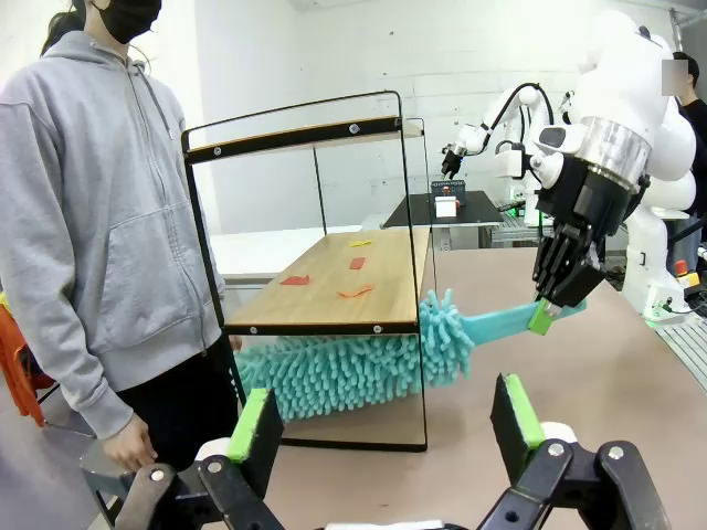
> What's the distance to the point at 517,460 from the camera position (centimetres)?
10
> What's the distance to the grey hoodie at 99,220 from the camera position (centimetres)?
48
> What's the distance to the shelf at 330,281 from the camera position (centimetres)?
49
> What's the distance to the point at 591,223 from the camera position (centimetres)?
34
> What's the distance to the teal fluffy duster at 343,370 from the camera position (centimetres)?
41
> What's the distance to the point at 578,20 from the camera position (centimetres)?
260
